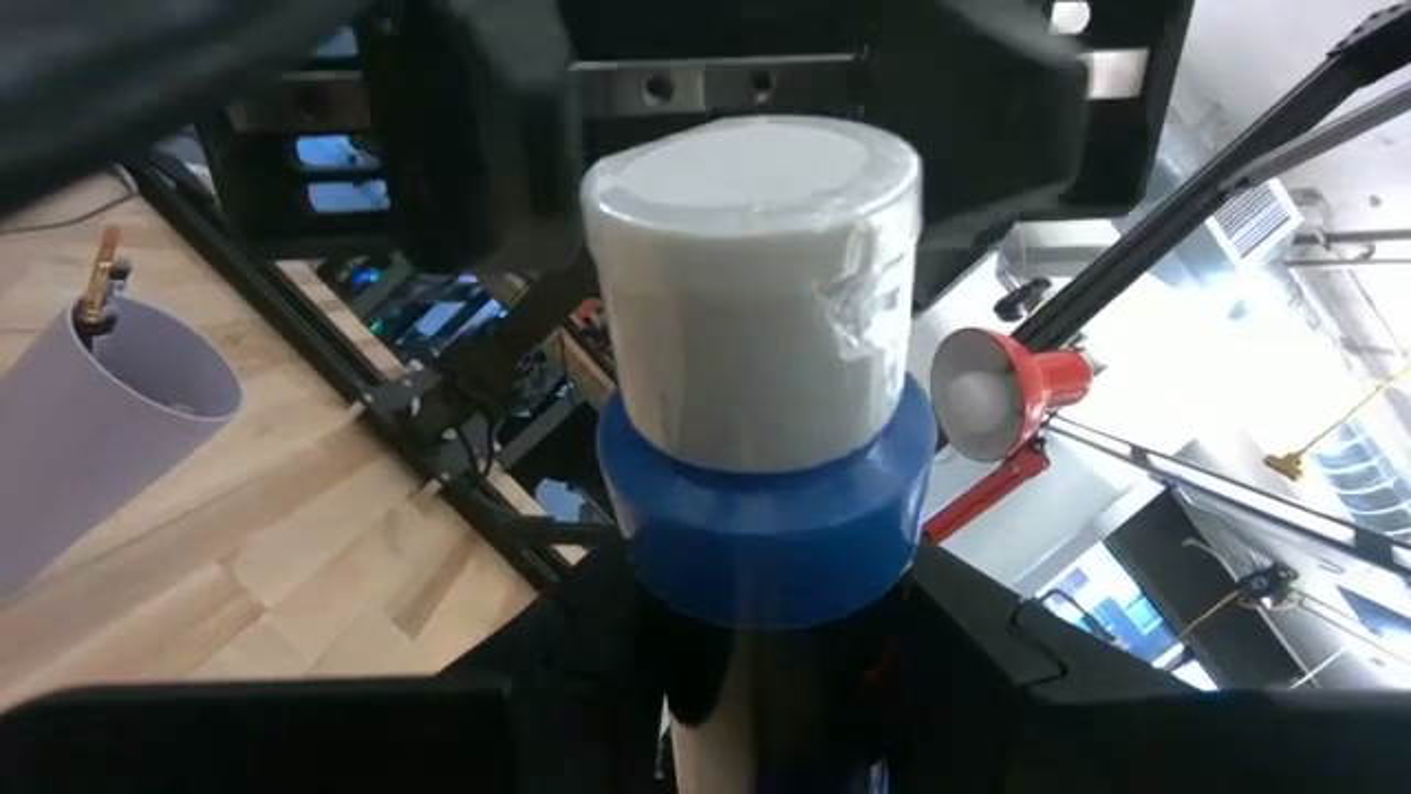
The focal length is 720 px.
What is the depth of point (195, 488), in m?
0.466
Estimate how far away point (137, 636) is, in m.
0.363
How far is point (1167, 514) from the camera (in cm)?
468.5
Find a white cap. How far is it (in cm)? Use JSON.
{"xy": [752, 217], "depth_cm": 5.1}
